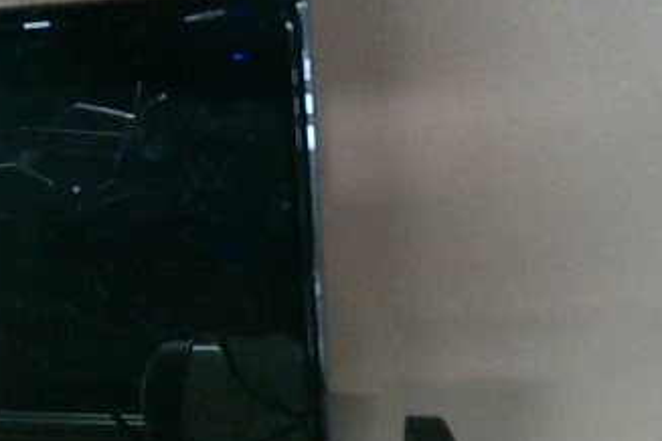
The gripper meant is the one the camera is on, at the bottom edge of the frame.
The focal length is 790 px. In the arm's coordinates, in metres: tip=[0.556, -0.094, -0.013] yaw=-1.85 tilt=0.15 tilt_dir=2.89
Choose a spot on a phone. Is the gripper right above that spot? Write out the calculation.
Phone: at (102, 160)
Spot straight below the gripper: (180, 433)
Offset right in the picture ≈ -0.009 m
Offset up in the picture ≈ 0.067 m
Picture right, in the arm's axes = (cos(yaw), sin(yaw)) = (cos(-1.85), sin(-1.85)) = (-0.276, -0.961)
Picture up, in the arm's axes = (-sin(yaw), cos(yaw)) = (0.961, -0.276)
Move = offset right × picture right + offset up × picture up = -0.009 × (-0.276, -0.961) + 0.067 × (0.961, -0.276) = (0.067, -0.010) m
New position = tip + move = (0.556, -0.094) + (0.067, -0.010) = (0.623, -0.104) m
Distance to move = √(0.067² + (-0.010)²) = 0.068 m
Lined up (within 0.02 m)? 0.068 ≥ 0.02, so no
